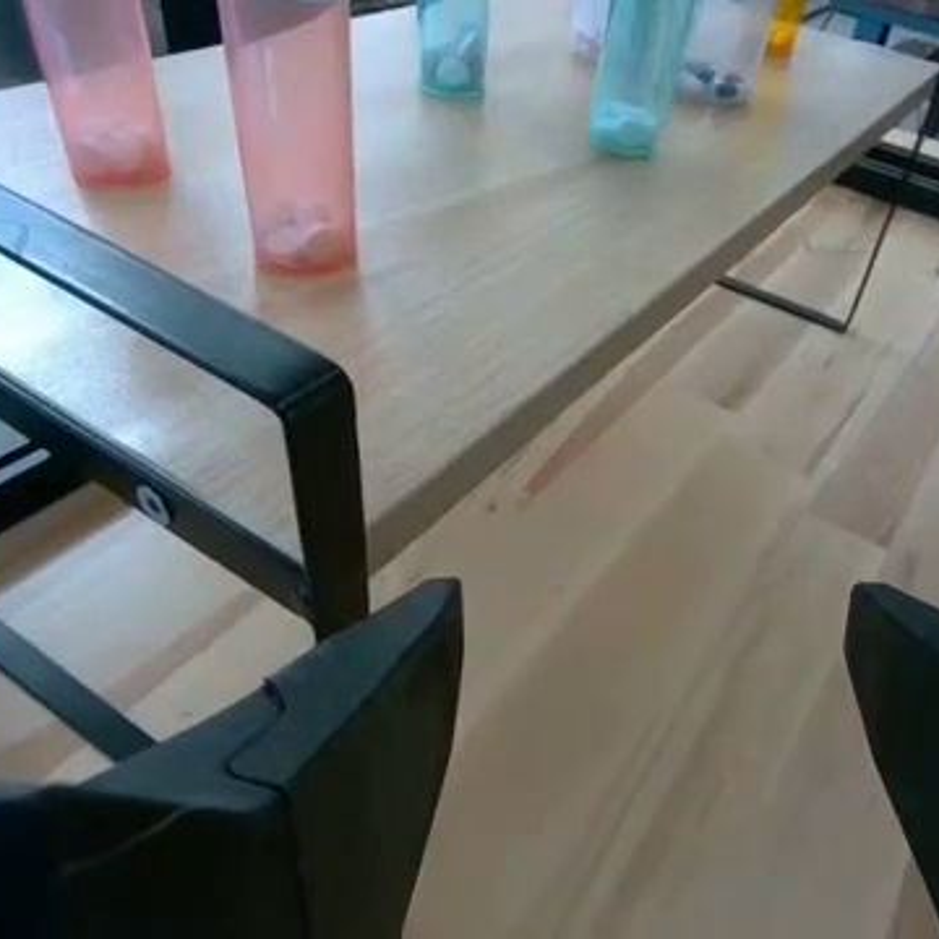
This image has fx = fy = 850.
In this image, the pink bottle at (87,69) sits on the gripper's left.
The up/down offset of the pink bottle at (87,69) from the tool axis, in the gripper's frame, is 3.0 inches up.
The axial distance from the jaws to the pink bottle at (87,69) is 4.4 inches.
